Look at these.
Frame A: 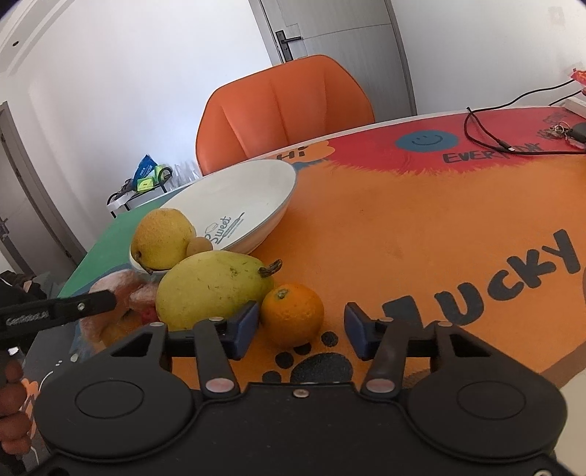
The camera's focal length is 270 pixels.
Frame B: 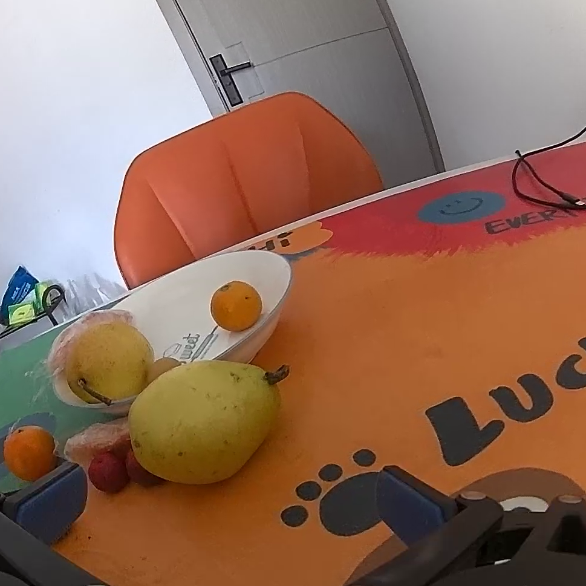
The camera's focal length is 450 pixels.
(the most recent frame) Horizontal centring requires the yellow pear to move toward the right.
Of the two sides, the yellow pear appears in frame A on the left.
